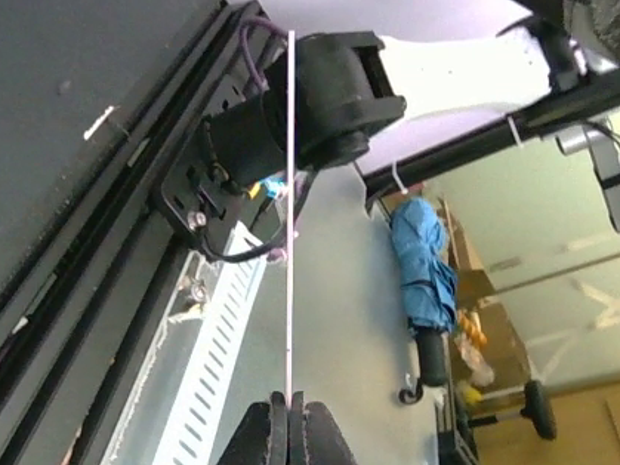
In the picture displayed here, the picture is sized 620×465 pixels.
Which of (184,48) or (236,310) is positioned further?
(184,48)

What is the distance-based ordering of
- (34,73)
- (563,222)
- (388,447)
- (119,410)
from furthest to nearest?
(563,222) > (388,447) > (34,73) > (119,410)

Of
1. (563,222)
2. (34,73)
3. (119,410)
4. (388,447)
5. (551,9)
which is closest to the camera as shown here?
(551,9)

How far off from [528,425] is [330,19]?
11.576 feet

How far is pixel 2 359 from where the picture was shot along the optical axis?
0.257 meters

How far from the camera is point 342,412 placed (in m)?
0.523

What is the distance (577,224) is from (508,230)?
14.73 inches

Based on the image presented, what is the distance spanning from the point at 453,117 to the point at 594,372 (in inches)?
137.06

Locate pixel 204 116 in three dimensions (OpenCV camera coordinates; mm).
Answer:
(-83, -92, 456)

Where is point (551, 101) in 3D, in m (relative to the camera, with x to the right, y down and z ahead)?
(0.287, -0.156, 0.703)

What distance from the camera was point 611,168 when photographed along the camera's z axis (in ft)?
2.520

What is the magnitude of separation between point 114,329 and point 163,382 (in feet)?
0.141

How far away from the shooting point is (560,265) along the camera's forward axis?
3503 mm

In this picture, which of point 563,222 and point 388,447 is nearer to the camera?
point 388,447

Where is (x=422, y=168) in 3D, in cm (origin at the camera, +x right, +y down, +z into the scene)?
(15.1, -8.7, 79.4)

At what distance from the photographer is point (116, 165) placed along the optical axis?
0.370 meters

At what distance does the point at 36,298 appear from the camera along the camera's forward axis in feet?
0.933

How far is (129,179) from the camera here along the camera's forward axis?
1.227 feet

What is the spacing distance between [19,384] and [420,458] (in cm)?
51.3

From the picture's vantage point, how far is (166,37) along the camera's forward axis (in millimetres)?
472

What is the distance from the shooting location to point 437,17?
698mm

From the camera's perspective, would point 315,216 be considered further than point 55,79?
Yes

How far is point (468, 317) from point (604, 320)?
2.691ft
